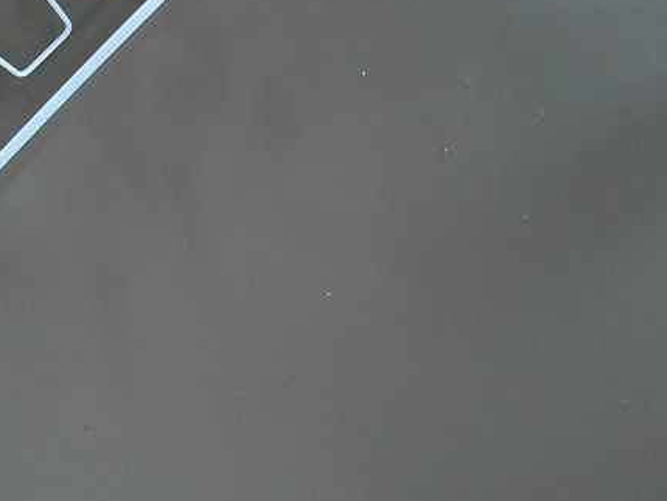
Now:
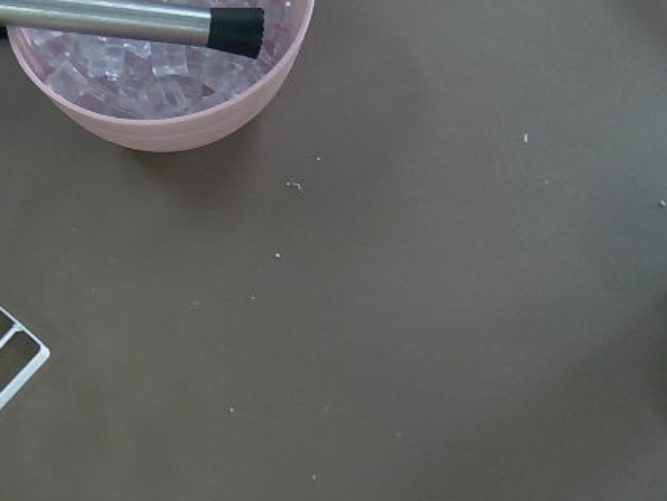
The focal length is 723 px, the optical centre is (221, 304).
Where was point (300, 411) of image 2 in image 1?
[438, 78]
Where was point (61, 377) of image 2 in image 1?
[178, 22]
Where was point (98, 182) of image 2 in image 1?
out of view
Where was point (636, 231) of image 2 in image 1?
out of view
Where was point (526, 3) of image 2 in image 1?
out of view
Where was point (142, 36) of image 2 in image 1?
out of view
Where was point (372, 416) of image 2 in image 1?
[515, 88]
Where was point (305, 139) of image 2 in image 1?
out of view
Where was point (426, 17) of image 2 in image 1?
out of view
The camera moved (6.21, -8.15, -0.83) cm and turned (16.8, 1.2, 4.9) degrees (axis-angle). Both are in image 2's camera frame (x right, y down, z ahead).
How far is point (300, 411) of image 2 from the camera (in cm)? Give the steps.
Same point in image 1: (438, 78)
Lens distortion: small
Corrected for the turn = (438, 78) rotated by (-16.8, -1.2, -4.9) degrees = (401, 281)
Disparity in y = 281 - 411 = -130 px
Pixels from centre = 281 - 304 = -23 px
Depth = (focal length × move down - pixels from centre × move ahead) / disparity = (723 × (-8.15) - (-23) × (-0.83)) / (-130) = (-5892.45 - 19.09) / (-130) = -5911.54 / (-130) = 45.5 cm
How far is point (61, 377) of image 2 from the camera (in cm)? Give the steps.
Same point in image 1: (178, 22)
Lens distortion: small
Corrected for the turn = (178, 22) rotated by (-16.8, -1.2, -4.9) degrees = (152, 251)
Disparity in y = 251 - 377 = -126 px
Pixels from centre = 251 - 304 = -53 px
Depth = (focal length × move down - pixels from centre × move ahead) / disparity = (723 × (-8.15) - (-53) × (-0.83)) / (-126) = (-5892.45 - 43.99) / (-126) = -5936.44 / (-126) = 47.1 cm
